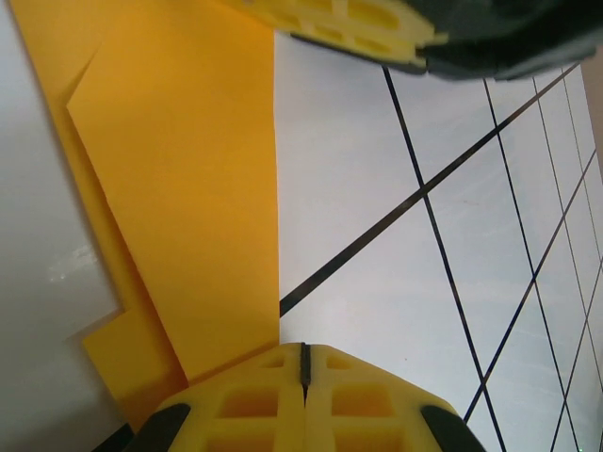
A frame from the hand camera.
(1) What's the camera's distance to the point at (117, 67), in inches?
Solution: The depth is 3.0 inches.
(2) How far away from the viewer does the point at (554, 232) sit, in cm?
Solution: Depth: 28.2 centimetres.
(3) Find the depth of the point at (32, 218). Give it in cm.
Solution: Around 6.4 centimetres.
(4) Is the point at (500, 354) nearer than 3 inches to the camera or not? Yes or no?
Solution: No
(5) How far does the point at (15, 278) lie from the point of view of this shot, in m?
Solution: I'd say 0.062 metres.
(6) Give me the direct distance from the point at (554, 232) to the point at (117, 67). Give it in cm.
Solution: ~31.3 centimetres
